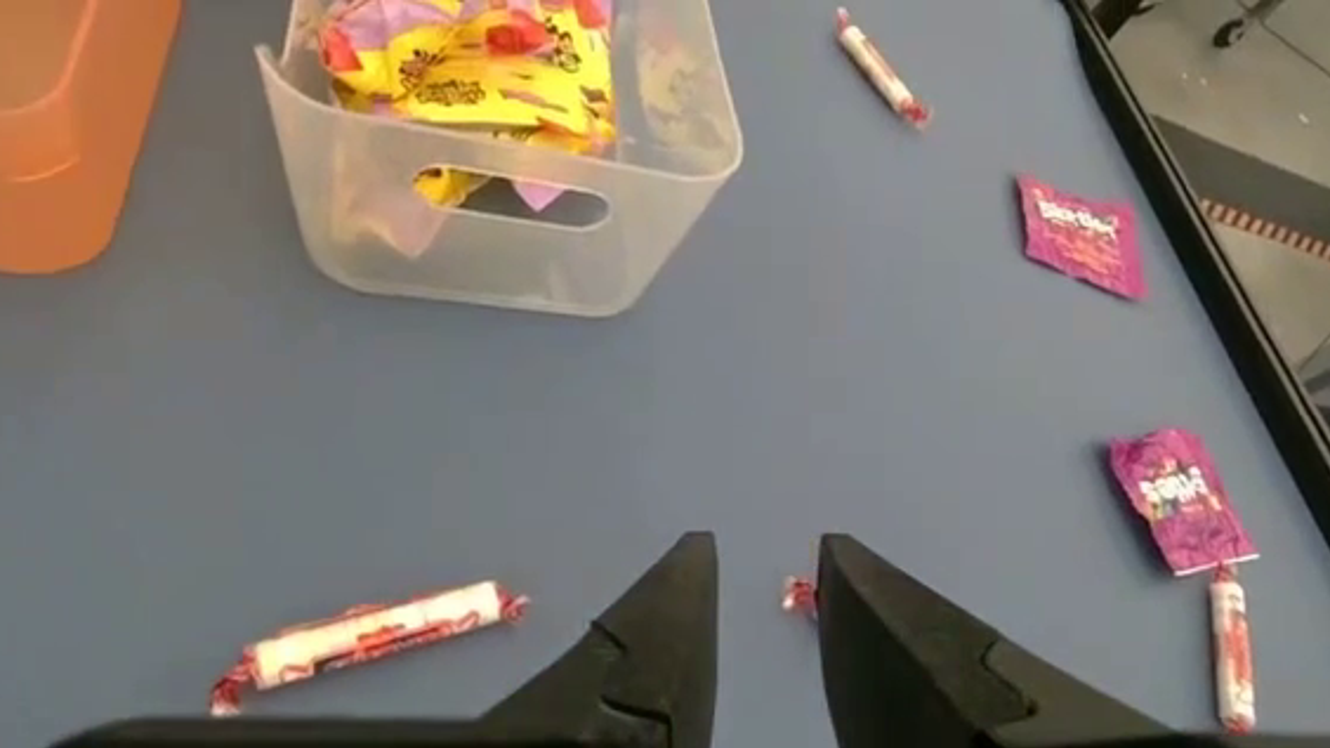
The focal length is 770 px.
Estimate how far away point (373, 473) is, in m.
0.24
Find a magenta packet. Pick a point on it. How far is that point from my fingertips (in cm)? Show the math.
Where the fingertips would meet: pixel (774, 558), depth ≈ 10.9 cm
Magenta packet: pixel (1159, 461), depth ≈ 37.1 cm
Forward = object depth - fingertip depth = 37.1 - 10.9 = 26.2 cm
Right of the fingertips ≈ 21.4 cm
Down from the fingertips ≈ -0.2 cm
Straight-line distance = √(forward² + right² + down²) = √(26.2² + 21.4² + (-0.2)²) = 33.8 cm
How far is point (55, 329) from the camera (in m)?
0.22
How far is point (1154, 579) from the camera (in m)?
0.34
